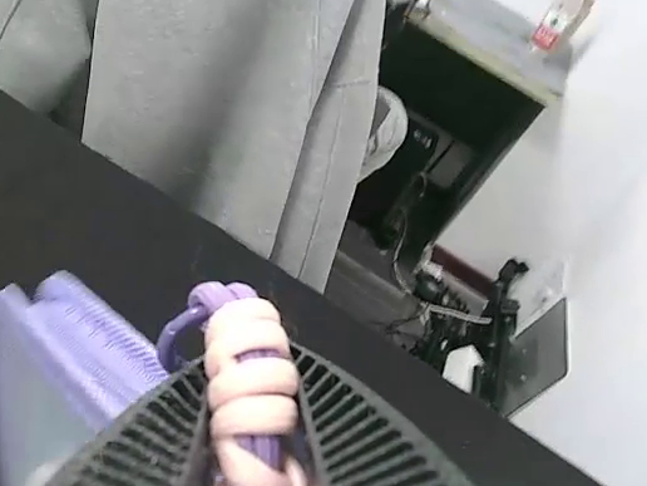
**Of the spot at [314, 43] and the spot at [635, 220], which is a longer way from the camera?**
spot at [635, 220]

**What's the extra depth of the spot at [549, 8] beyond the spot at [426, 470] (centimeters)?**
144.4

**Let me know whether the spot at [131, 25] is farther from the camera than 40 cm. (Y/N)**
Y

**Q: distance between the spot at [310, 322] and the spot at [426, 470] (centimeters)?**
40.5

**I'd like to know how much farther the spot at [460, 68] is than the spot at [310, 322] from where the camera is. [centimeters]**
102.2

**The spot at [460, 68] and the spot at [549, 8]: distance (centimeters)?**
28.3

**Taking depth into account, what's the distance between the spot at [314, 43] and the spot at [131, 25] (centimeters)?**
20.1

